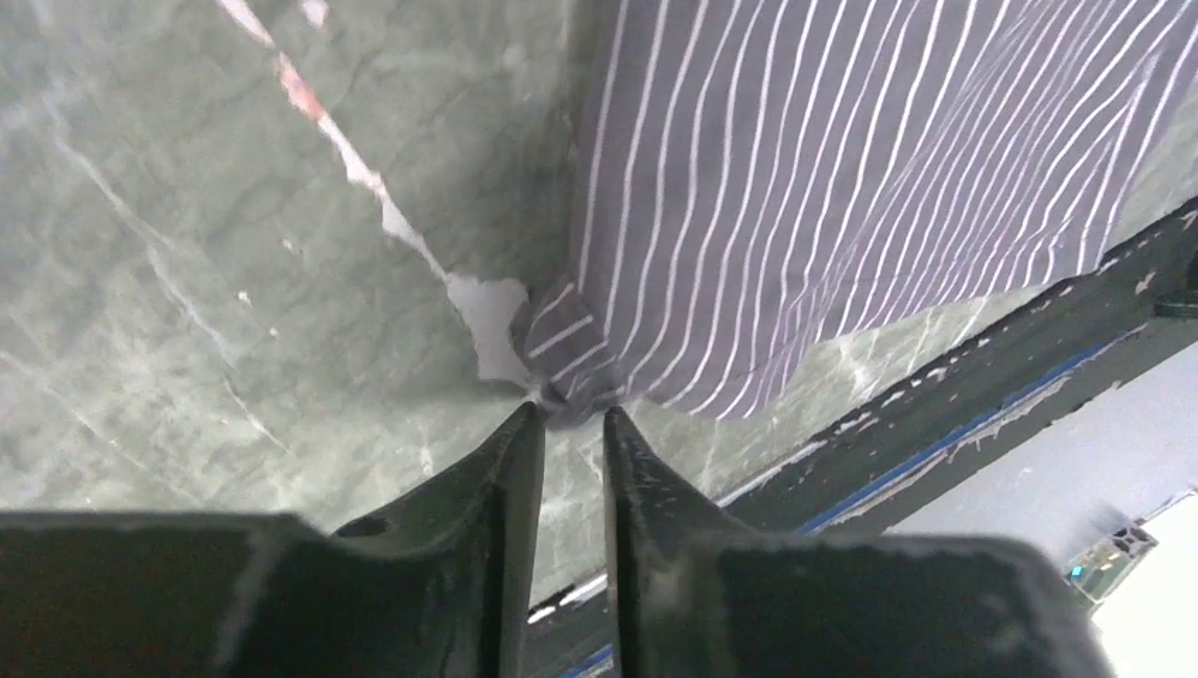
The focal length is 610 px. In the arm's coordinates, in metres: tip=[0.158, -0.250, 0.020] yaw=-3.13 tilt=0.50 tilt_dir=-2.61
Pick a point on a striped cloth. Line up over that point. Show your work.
Striped cloth: pixel (859, 161)
Spot straight below the gripper: (571, 412)
Offset right in the image ≈ 0.071 m
Offset up in the image ≈ 0.054 m
Image right, in the arm's axes = (cos(yaw), sin(yaw)) = (cos(-3.13), sin(-3.13)) = (-1.000, -0.012)
Image up, in the arm's axes = (-sin(yaw), cos(yaw)) = (0.012, -1.000)
Move = offset right × image right + offset up × image up = 0.071 × (-1.000, -0.012) + 0.054 × (0.012, -1.000) = (-0.070, -0.055) m
New position = tip + move = (0.158, -0.250) + (-0.070, -0.055) = (0.088, -0.305) m
Length of the move = √((-0.070)² + (-0.055)²) = 0.089 m
Already lined up (within 0.02 m)? 0.089 ≥ 0.02, so no
